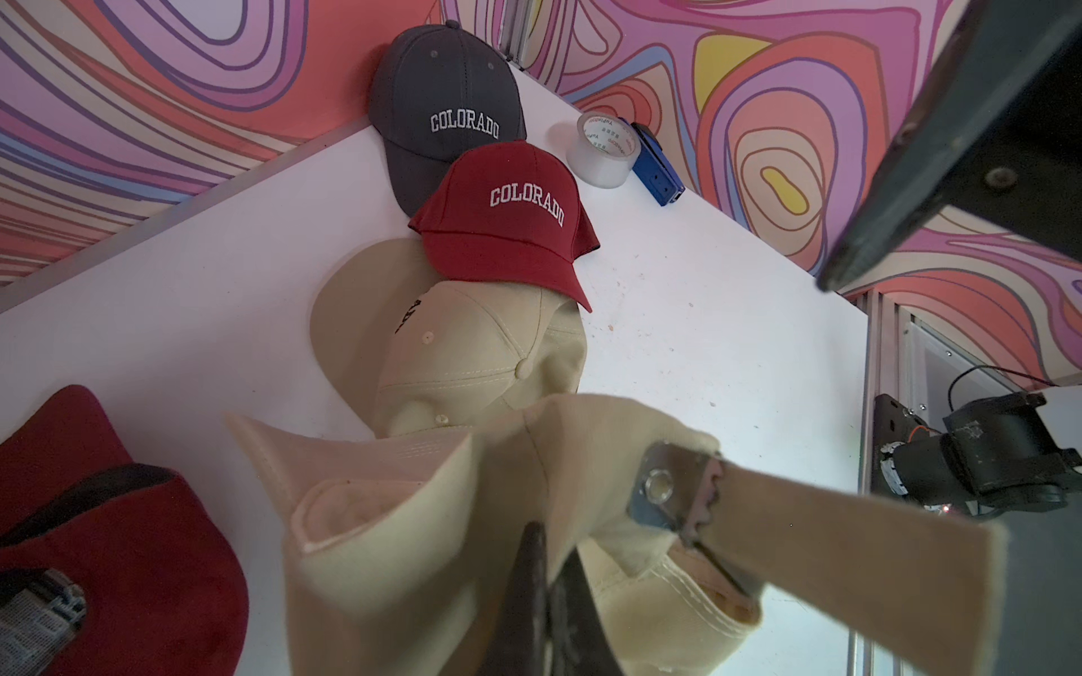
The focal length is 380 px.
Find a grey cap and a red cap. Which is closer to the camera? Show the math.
Grey cap: pixel (445, 104), depth ≈ 41.4 cm
Red cap: pixel (501, 223), depth ≈ 35.2 cm
Comparison: 35.2 < 41.4
Answer: red cap
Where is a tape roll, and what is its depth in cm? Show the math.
Position in the image: (606, 146)
Opposite edges: (592, 185), (615, 117)
Size in the image = √((615 − 592)² + (185 − 117)²) = 72 px
True size ≈ 10.6 cm
Depth = focal length × true size / size in the image = 380 × 10.6 / 72 = 55.9 cm
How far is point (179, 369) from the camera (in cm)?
29.4
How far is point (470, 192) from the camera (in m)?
0.359
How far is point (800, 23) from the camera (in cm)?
47.9
